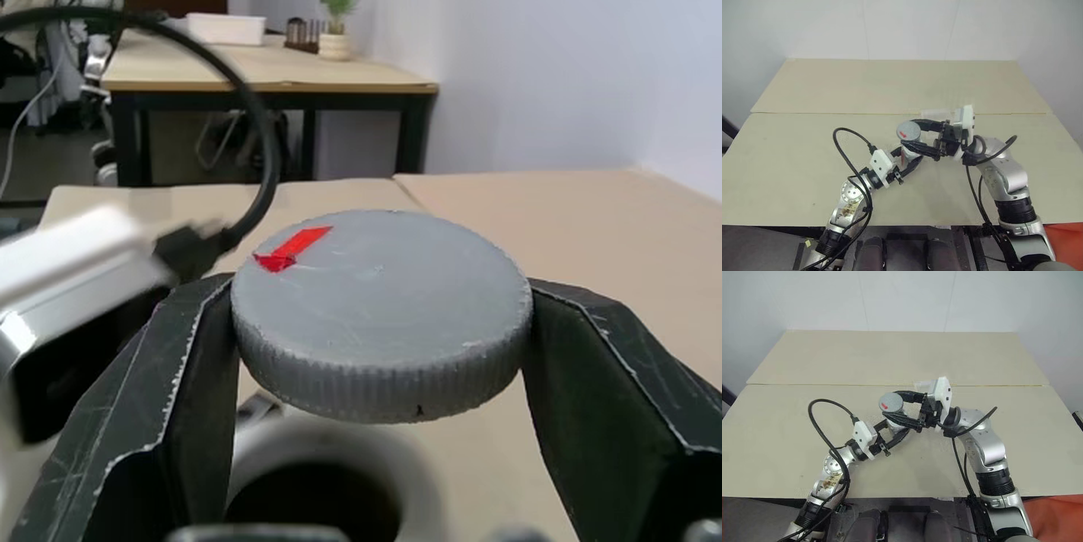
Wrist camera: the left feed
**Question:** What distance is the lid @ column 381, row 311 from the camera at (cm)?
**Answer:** 8.7 cm.

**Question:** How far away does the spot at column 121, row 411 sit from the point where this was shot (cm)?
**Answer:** It's roughly 6.2 cm from the lens.

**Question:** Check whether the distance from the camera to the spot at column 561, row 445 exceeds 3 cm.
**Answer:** yes

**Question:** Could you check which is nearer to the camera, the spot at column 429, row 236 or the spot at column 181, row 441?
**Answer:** Going with the spot at column 181, row 441.

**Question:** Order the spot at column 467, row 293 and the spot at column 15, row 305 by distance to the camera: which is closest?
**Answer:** Closer: the spot at column 467, row 293

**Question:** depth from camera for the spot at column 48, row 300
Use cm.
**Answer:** About 11.7 cm.

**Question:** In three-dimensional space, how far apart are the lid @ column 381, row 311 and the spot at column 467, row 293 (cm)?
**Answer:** Best guess: 1.5 cm.

